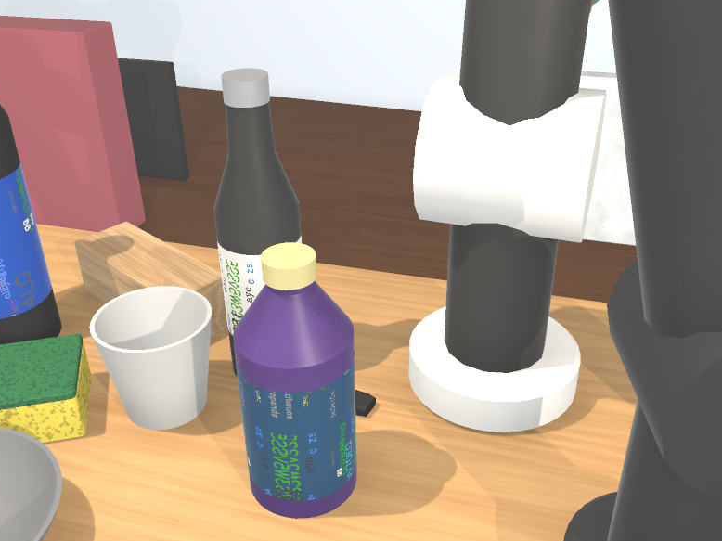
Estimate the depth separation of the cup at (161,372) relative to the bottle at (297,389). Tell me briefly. The cup at (161,372) sits deeper in the scene than the bottle at (297,389), by 9cm.
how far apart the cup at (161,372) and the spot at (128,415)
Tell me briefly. Straight-line distance, the cup at (161,372) to the spot at (128,415): 7cm.
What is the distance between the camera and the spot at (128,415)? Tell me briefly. The distance from the camera to the spot at (128,415) is 55cm.
